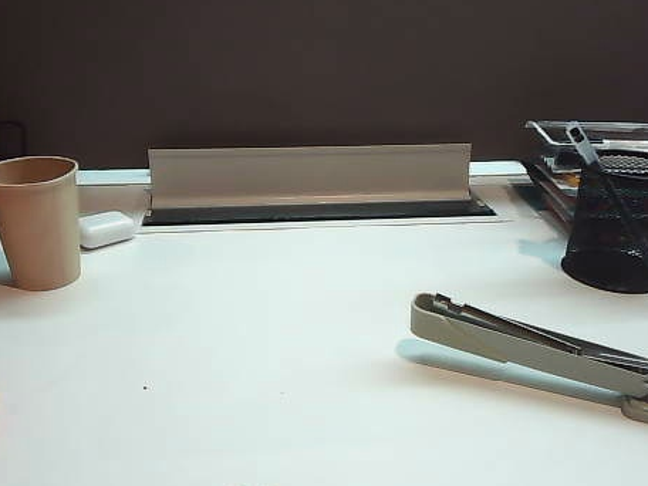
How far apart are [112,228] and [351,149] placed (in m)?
0.281

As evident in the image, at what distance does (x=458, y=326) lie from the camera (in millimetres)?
408

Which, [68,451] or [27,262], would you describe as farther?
[27,262]

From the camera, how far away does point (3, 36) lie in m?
0.671

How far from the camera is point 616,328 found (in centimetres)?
48.0

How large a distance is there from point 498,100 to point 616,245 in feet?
0.933

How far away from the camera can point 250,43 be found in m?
0.705

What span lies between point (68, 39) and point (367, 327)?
456mm

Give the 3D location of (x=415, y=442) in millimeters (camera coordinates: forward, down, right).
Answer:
(360, 112, 51)

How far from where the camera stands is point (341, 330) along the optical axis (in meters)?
0.471

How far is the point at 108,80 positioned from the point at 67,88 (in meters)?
0.045

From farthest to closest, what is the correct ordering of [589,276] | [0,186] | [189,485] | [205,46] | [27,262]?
[205,46]
[589,276]
[27,262]
[0,186]
[189,485]

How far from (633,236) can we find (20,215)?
481 millimetres

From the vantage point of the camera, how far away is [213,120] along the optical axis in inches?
29.04

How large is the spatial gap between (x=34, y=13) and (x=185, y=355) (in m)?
0.436

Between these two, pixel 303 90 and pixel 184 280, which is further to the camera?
pixel 303 90

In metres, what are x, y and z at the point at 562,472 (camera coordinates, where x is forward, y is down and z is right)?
(0.342, 0.122, 0.126)

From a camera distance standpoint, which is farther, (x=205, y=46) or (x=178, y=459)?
(x=205, y=46)

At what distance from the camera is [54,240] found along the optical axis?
504mm

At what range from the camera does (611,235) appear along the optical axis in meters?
0.541

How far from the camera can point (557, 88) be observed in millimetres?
771

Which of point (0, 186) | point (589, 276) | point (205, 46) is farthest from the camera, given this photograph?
point (205, 46)

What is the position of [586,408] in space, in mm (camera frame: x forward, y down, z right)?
(392, 100, 158)
